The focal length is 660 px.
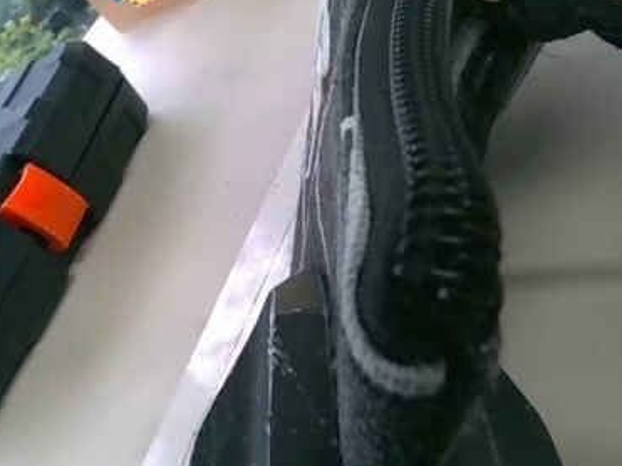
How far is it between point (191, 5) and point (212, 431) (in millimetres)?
422

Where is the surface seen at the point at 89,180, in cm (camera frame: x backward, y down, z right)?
(-32.1, -2.6, -10.7)

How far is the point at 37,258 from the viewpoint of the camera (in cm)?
28.8

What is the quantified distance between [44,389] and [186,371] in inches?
3.24

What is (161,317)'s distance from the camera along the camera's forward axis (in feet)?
0.81

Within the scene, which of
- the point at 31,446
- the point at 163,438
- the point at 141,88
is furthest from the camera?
the point at 141,88

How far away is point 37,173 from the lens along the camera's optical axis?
29.5cm

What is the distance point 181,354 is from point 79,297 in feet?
0.30

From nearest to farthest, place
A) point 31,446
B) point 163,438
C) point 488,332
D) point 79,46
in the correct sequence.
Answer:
point 488,332
point 163,438
point 31,446
point 79,46

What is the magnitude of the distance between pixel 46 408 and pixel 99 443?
46 millimetres

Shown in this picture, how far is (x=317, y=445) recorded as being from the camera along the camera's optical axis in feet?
0.20

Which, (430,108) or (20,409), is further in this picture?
(20,409)

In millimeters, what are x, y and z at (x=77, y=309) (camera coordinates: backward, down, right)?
(-289, 34, -102)

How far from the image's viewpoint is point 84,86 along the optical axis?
0.33 m

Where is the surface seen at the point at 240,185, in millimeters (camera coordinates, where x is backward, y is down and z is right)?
(-275, -19, -29)

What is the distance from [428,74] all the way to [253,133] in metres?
0.24

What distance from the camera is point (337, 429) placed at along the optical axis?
63mm

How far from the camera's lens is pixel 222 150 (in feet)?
1.00

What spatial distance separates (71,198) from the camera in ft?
1.00

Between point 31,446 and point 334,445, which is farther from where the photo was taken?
point 31,446

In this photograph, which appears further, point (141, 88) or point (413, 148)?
point (141, 88)

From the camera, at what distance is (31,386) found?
272 millimetres
